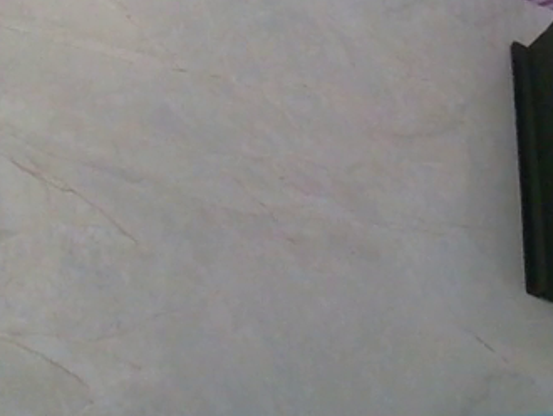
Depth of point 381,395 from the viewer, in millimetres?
234mm
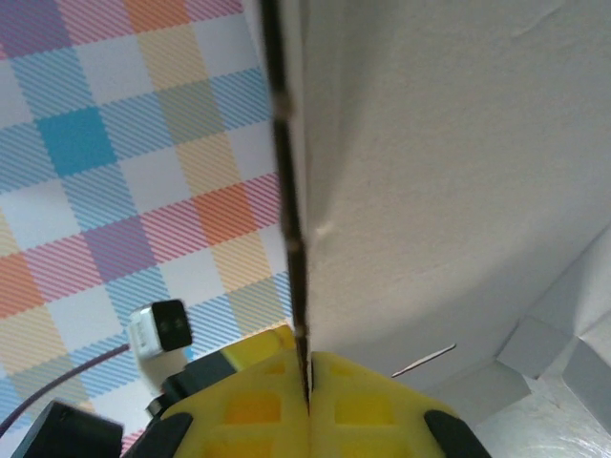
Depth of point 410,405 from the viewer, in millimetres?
65mm
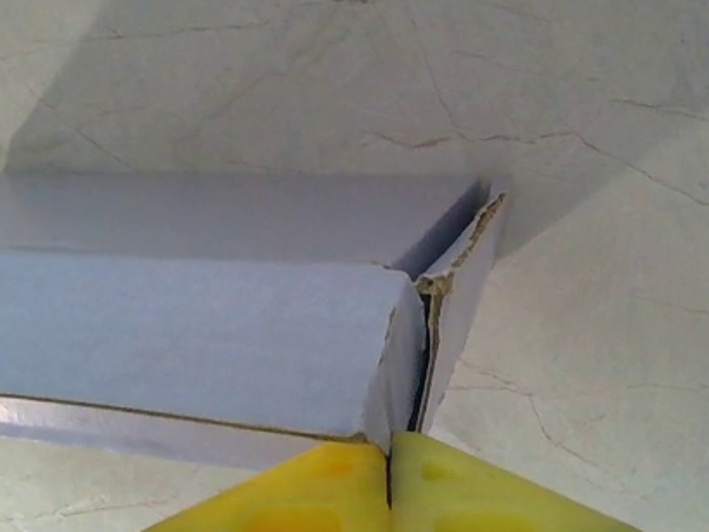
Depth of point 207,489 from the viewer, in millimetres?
265mm
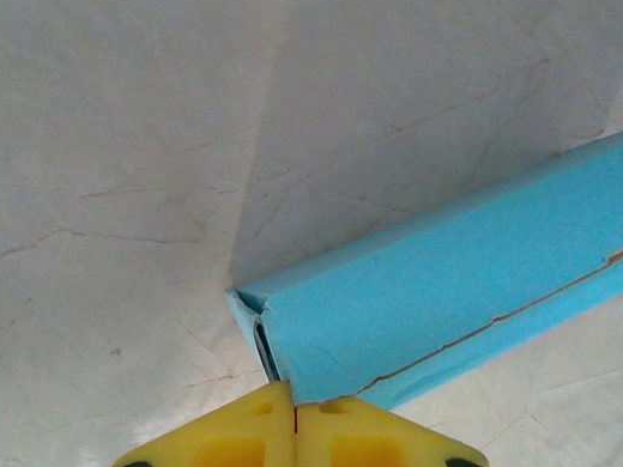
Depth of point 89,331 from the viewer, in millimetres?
206mm
